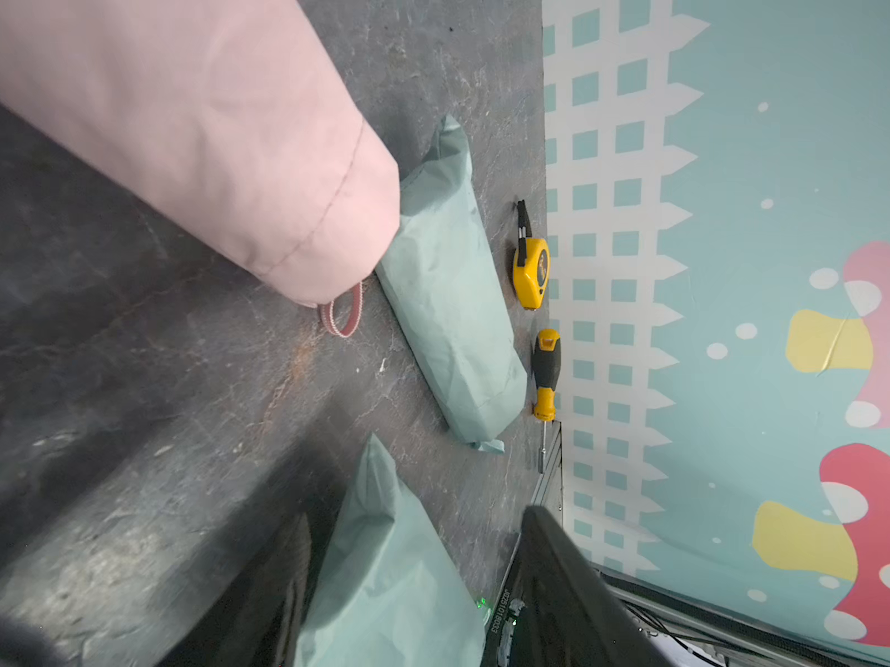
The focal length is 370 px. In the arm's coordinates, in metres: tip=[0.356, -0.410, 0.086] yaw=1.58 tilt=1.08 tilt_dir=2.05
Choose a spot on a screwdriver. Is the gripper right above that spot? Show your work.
Screwdriver: at (548, 341)
Going straight down, the gripper lands at: (242, 472)
Gap right in the picture ≈ 0.381 m
Gap up in the picture ≈ 0.011 m
Picture right, in the arm's axes = (cos(yaw), sin(yaw)) = (cos(1.58), sin(1.58)) = (-0.009, 1.000)
Picture up, in the arm's axes = (-sin(yaw), cos(yaw)) = (-1.000, -0.009)
Move = gap right · picture right + gap up · picture up = 0.381 · (-0.009, 1.000) + 0.011 · (-1.000, -0.009) = (-0.014, 0.381) m
Target = tip + move = (0.356, -0.410) + (-0.014, 0.381) = (0.342, -0.029) m
Distance to move = √((-0.014)² + 0.381²) = 0.381 m
Lined up (within 0.02 m)? 0.381 ≥ 0.02, so no
